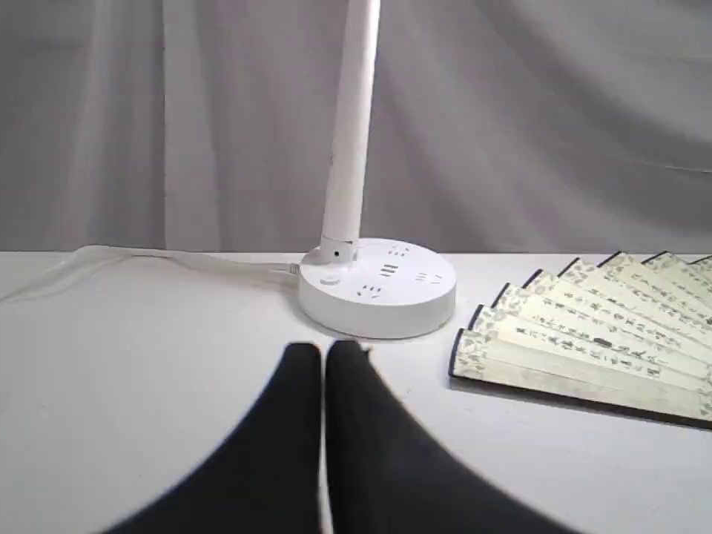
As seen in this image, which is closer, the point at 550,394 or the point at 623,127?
the point at 550,394

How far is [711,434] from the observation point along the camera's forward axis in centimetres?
47.4

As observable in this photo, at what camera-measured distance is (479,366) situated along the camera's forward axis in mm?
521

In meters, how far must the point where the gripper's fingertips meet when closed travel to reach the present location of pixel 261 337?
0.435

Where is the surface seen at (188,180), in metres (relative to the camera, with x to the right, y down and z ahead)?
(-0.359, -0.185, 1.402)

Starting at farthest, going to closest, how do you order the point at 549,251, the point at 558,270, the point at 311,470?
the point at 549,251 → the point at 558,270 → the point at 311,470

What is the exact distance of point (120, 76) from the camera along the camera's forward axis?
51.98 inches

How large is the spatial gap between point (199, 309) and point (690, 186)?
134.9 centimetres

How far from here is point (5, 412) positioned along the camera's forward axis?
1.456 ft

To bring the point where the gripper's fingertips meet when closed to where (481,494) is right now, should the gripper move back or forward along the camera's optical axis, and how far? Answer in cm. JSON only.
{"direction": "back", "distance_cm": 5.0}

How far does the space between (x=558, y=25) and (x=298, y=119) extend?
593mm

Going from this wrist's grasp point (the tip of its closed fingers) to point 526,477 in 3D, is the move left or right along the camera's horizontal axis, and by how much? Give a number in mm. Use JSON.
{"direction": "right", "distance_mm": 109}

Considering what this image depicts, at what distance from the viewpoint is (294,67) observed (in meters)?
1.358

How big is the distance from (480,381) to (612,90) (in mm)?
1186

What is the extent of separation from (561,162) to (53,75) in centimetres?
112.0

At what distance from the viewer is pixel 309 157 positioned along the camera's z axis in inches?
55.80

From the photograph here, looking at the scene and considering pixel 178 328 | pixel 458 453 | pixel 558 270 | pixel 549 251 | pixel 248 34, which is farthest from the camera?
pixel 549 251

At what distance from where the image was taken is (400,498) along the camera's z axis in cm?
7.0

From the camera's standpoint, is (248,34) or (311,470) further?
(248,34)

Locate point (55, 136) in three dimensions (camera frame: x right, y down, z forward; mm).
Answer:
(-623, -269, 1343)

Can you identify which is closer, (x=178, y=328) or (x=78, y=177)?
(x=178, y=328)

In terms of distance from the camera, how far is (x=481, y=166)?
1546 millimetres

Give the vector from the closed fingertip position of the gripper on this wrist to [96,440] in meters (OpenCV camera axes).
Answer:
(-0.159, 0.088, 0.303)

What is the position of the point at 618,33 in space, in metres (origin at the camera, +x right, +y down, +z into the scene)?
(0.561, -0.502, 1.452)

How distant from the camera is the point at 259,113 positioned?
1376mm

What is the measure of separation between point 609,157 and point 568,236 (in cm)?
20.3

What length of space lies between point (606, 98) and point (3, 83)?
128.0 cm
